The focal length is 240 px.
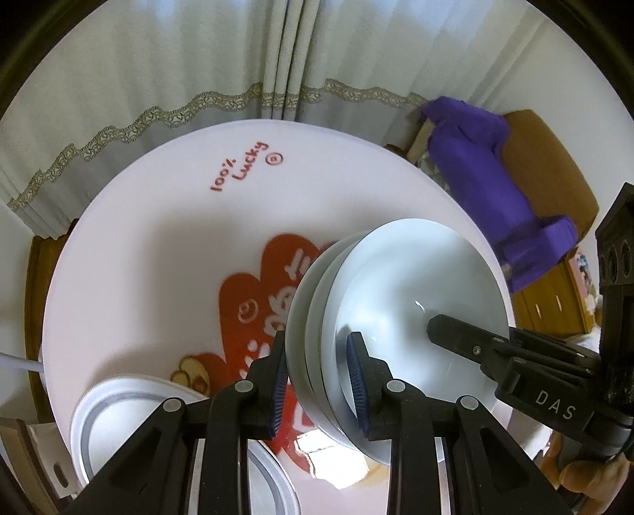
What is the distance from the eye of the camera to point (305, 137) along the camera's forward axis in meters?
0.28

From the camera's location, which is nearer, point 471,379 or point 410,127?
point 471,379

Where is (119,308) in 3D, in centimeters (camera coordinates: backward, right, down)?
(-17.2, -17.6, 2.4)

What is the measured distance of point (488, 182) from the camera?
0.81 metres

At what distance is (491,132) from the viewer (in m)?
0.88

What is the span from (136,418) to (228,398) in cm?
15.9

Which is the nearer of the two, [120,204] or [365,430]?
[365,430]

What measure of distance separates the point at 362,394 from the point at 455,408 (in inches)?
1.32

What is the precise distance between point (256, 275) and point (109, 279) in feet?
0.49

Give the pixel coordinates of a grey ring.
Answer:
(119, 411)

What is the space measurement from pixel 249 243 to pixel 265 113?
621mm

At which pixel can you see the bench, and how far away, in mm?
(158, 222), 206 mm

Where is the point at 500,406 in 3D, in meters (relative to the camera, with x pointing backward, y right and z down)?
(-0.199, 0.208, 0.140)

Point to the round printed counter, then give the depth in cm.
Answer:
[158, 246], 19.8 cm

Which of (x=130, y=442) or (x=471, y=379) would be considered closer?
(x=130, y=442)

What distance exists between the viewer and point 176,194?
22.0 cm

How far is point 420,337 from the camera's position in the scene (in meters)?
0.16

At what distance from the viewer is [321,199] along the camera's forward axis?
0.805ft

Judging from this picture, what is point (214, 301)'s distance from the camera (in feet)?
0.63

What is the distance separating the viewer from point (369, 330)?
153 mm
